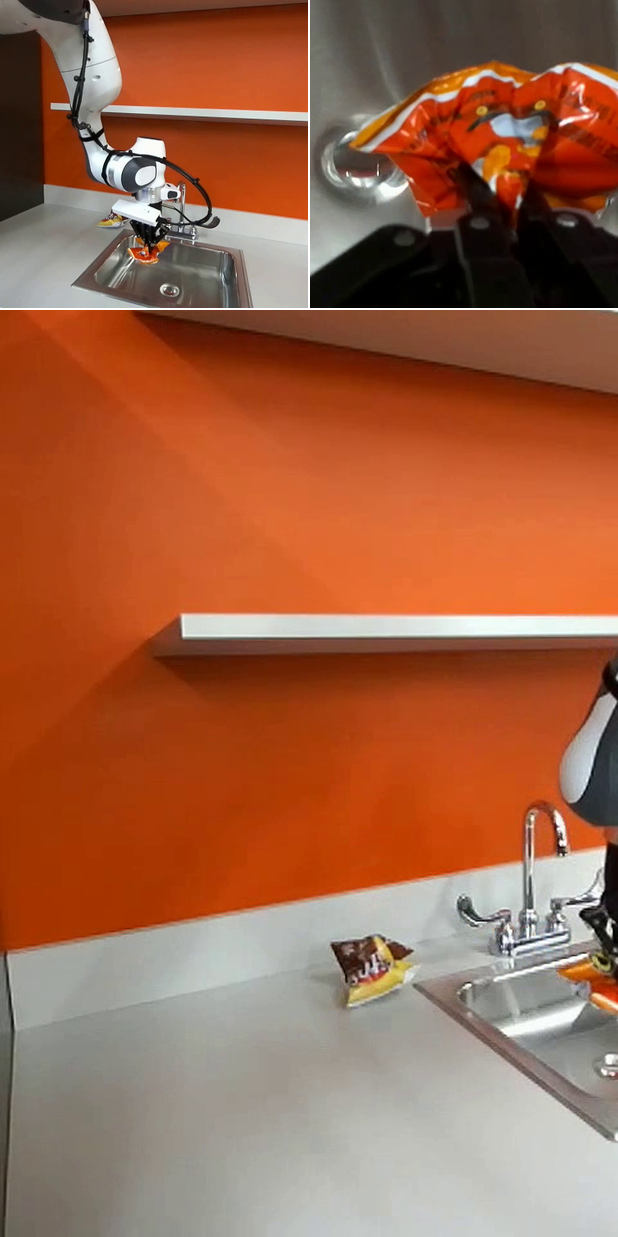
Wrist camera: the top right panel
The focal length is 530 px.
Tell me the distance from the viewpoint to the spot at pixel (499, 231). 4.7 inches
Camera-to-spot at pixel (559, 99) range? 5.8 inches
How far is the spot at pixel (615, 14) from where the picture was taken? 12.4 inches
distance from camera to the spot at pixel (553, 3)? 12.4 inches
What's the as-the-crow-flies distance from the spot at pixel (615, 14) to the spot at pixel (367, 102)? 6.1 inches
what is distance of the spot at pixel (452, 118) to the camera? 6.0 inches
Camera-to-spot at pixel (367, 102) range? 13.3 inches
